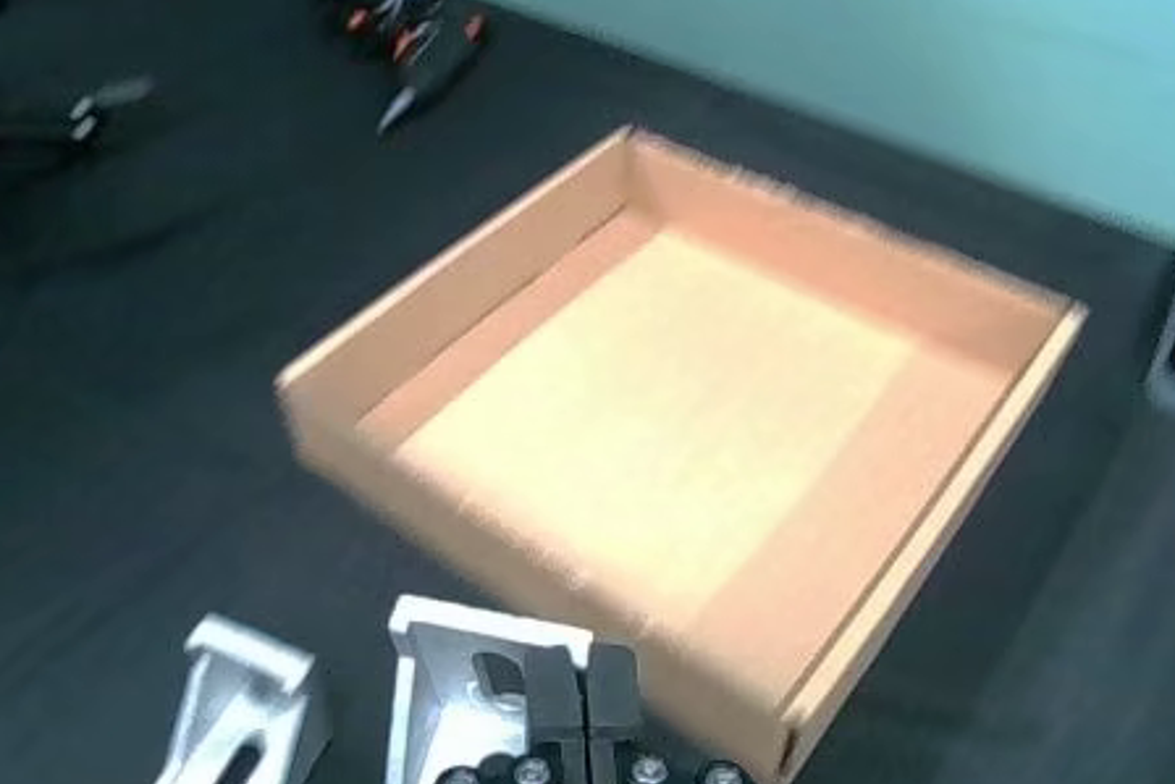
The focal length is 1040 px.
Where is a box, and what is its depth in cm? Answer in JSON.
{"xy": [696, 410], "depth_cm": 38.8}
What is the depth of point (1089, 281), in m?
0.436
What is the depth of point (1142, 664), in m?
0.307
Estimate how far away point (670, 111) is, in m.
0.547
